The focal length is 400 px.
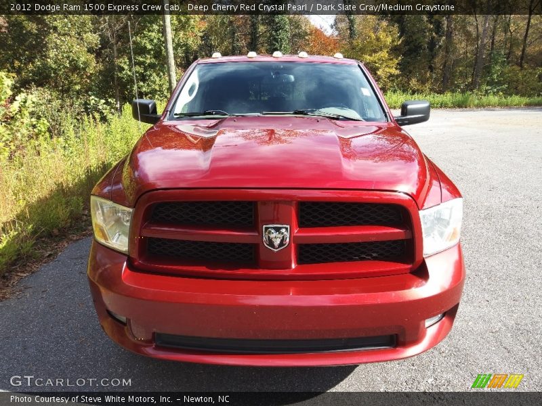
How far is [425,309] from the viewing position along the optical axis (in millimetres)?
1733

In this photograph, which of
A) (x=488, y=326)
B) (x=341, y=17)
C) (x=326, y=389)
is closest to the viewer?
(x=326, y=389)

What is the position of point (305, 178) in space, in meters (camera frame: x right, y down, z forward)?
(0.15, -0.11, 1.75)

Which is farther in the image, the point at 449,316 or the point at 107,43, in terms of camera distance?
the point at 107,43

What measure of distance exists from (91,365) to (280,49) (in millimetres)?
44931

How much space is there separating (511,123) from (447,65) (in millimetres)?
31439

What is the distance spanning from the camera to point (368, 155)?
2.00 metres

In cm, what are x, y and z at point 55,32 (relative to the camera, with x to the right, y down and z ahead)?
(-1203, -956, 2261)

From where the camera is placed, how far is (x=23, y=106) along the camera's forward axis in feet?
21.4

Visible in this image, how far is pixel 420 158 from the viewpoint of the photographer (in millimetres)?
2096

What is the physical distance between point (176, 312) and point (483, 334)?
6.65 feet

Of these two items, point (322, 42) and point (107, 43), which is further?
point (322, 42)

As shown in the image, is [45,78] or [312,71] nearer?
[312,71]

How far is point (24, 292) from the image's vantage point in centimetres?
319

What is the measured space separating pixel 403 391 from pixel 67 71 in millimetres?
27364

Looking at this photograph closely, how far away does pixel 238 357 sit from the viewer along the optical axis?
174 cm

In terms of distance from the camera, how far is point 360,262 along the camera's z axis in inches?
73.2

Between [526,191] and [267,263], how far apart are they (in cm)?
548

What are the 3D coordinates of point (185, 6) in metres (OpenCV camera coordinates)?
(-6.58, -15.11, 31.05)

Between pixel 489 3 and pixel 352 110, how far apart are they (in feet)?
144

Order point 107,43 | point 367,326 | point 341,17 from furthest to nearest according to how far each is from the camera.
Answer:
point 341,17, point 107,43, point 367,326

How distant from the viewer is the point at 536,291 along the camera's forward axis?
122 inches

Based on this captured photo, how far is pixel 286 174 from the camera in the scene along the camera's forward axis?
1.76 meters
